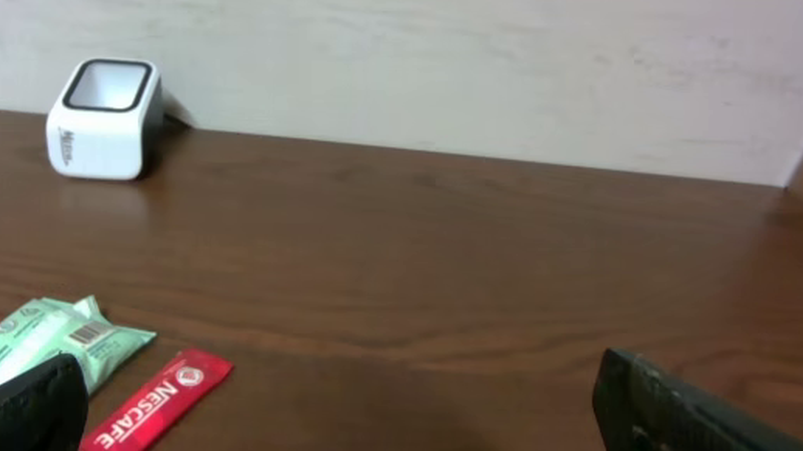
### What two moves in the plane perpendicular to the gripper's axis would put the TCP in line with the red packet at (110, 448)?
4.3 inches left and 5.3 inches down

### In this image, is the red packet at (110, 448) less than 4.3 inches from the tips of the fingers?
No

